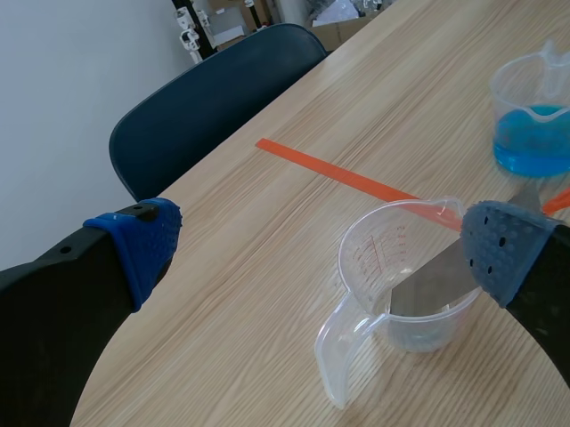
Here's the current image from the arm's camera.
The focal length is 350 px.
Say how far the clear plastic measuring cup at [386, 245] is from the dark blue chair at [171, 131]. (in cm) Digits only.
44.4
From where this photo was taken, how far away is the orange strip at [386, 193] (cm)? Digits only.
38.3
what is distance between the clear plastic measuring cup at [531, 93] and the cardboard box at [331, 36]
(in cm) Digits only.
199.9
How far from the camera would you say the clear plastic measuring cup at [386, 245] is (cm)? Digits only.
28.0
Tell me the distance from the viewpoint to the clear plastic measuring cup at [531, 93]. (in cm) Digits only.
34.8
